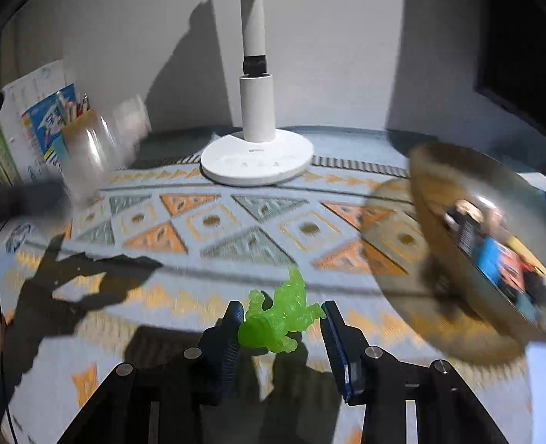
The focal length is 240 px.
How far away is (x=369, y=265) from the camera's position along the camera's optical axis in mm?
186

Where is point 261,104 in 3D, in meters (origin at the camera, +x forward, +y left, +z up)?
(0.295, 0.016, 0.162)

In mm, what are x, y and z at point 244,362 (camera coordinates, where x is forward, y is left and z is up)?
(132, 19, -90)

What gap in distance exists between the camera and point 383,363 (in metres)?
0.063

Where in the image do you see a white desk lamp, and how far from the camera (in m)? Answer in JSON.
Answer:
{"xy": [257, 155], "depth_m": 0.301}

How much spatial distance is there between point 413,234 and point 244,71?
0.289 metres

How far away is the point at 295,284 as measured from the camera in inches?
4.82

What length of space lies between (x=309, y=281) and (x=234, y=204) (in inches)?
4.77

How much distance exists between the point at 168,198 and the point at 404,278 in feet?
0.888

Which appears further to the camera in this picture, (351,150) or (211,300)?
(351,150)

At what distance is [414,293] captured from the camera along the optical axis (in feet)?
0.530

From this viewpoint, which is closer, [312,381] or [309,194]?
[312,381]

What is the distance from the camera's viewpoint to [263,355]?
0.444ft

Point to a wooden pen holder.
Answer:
(82, 128)

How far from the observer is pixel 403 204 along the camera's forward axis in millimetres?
247

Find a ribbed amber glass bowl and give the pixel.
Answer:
[445,252]

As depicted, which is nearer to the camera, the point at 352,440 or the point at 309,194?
the point at 352,440

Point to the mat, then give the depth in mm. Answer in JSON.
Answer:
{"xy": [215, 221], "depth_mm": 235}

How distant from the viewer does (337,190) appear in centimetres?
26.5

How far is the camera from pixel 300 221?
9.03 inches

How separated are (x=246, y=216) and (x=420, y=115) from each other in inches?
13.37
